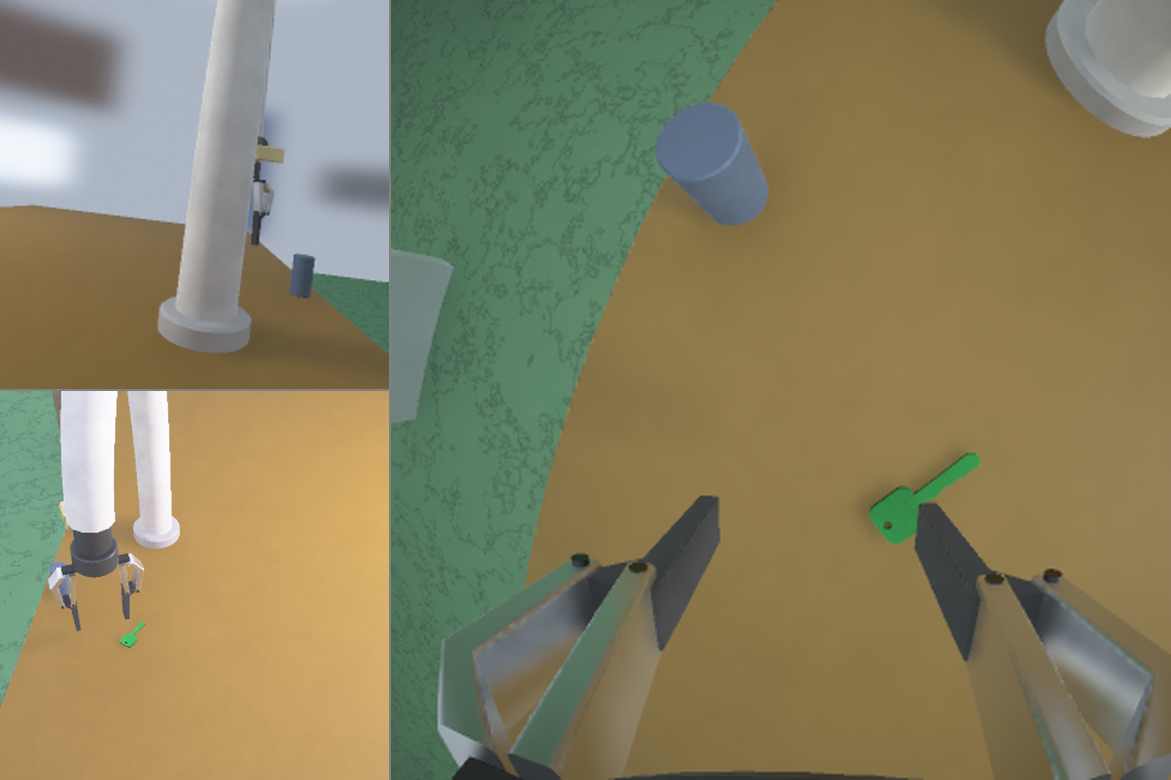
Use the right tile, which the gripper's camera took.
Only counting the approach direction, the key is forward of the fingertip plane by 1.8 inches.
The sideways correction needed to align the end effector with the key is 1.5 inches right.
